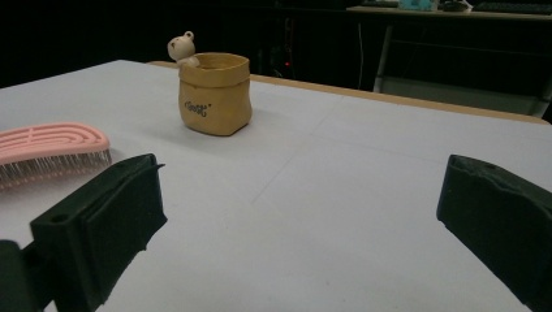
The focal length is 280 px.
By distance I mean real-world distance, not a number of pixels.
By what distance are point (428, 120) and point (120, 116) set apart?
15.82 inches

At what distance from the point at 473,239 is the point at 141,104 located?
42.0 centimetres

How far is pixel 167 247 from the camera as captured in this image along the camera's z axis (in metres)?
0.186

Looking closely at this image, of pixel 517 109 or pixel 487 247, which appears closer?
pixel 487 247

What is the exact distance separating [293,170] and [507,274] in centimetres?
20.2

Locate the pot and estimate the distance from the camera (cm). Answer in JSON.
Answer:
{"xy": [215, 94], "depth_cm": 29.3}

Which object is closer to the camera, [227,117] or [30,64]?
[227,117]

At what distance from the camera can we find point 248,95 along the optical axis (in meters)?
0.327

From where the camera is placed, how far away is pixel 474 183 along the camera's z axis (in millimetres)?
70

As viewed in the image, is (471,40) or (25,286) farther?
(471,40)

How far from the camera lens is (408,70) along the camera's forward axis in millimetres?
1581

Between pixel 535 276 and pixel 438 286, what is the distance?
0.401ft

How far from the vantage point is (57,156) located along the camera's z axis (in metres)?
0.244

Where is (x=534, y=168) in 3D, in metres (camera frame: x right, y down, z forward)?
(0.246, 0.012, 0.267)

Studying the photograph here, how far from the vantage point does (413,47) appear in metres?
1.517

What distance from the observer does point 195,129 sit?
327mm

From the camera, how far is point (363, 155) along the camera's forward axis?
0.946 ft

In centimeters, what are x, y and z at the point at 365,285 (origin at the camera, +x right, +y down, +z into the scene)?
(5.2, 7.5, 16.3)
